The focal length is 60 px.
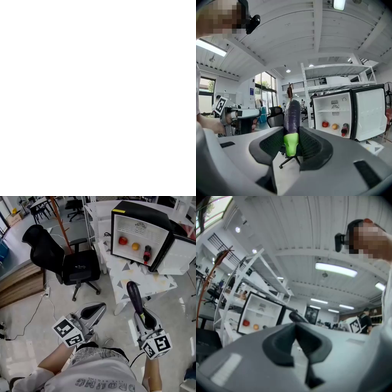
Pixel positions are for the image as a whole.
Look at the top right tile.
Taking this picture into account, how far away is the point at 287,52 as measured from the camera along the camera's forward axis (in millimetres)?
1622

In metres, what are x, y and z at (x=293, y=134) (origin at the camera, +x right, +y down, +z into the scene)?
(-0.001, 0.066, 0.095)

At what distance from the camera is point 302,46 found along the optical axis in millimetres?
1458

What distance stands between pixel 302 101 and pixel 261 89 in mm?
3905

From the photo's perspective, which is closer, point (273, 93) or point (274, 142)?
point (274, 142)

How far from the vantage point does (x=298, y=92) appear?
6685mm

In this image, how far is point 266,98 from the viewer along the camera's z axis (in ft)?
16.42

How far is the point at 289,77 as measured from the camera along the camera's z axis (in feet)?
22.56

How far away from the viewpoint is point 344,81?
3.59 m

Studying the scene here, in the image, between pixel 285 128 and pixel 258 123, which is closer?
pixel 285 128

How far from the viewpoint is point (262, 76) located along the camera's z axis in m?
4.60

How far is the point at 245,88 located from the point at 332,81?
6554 mm

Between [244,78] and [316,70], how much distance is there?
3183 mm

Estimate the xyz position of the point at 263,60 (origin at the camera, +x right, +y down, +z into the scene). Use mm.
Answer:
(-1119, -1412, 1773)

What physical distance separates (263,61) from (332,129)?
2.67 m

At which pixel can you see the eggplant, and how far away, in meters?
(292,115), 0.109 meters

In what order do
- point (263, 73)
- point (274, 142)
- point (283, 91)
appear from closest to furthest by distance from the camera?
point (274, 142) → point (263, 73) → point (283, 91)

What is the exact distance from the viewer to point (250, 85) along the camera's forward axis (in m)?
3.16
